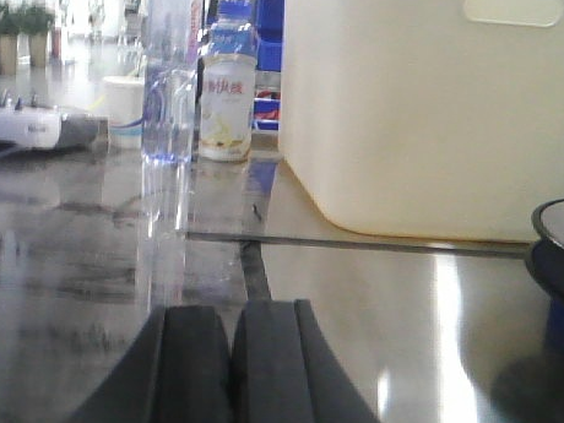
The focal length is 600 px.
camera to the spot at 418,179 distance pls
No need to be exact. Say it as you would aloud.
=> four hundred ninety millimetres
What is the direct line distance between the spot at 473,403 and the spot at 319,312? No need to be exact. Say it as you would aloud.
=> one hundred two millimetres
Looking at this photo, what's the depth of the spot at 272,297? No need to be exact. Say it as you would aloud.
=> three hundred seventy-five millimetres
Pick the farther one: the spot at 319,312 or the spot at 473,403.
=> the spot at 319,312
Which object has the greater depth, the spot at 408,98 or the spot at 265,379?
=> the spot at 408,98
